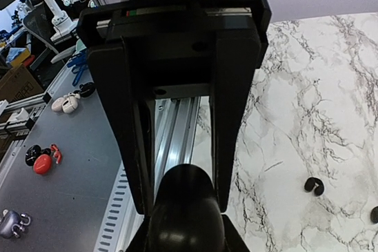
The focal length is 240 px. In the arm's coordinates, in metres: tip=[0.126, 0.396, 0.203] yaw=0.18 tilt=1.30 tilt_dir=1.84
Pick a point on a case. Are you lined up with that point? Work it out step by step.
Case: at (185, 218)
Where the gripper would land, going straight down: (187, 226)
Gap right in the image ≈ 0.009 m
Gap up in the image ≈ -0.009 m (measured in the arm's xy plane; from this camera angle, the point appears above the landing spot)
Image right, in the arm's axes = (cos(yaw), sin(yaw)) = (cos(0.18), sin(0.18)) = (0.984, 0.179)
Image up, in the arm's axes = (-sin(yaw), cos(yaw)) = (-0.179, 0.984)
Move = gap right * image right + gap up * image up = 0.009 * (0.984, 0.179) + (-0.009) * (-0.179, 0.984) = (0.010, -0.007) m
Target = tip + move = (0.126, 0.396) + (0.010, -0.007) = (0.136, 0.389) m
Length of the move = sqrt(0.010^2 + (-0.007)^2) = 0.012 m
Lined up (within 0.02 m)? 0.012 < 0.02, so yes
